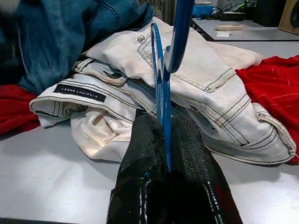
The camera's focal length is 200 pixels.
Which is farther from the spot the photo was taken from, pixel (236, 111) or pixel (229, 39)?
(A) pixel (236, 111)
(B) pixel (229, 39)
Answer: (B)
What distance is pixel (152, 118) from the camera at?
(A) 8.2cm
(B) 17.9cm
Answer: (A)
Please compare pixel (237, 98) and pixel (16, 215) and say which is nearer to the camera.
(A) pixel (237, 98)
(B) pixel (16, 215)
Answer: (B)
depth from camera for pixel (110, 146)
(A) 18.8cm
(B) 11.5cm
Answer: (A)
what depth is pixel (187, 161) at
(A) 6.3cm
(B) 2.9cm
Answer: (A)
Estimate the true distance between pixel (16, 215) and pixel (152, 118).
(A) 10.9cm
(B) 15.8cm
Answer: (B)
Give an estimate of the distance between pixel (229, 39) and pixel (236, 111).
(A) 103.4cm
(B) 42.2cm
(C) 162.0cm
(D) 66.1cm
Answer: (D)
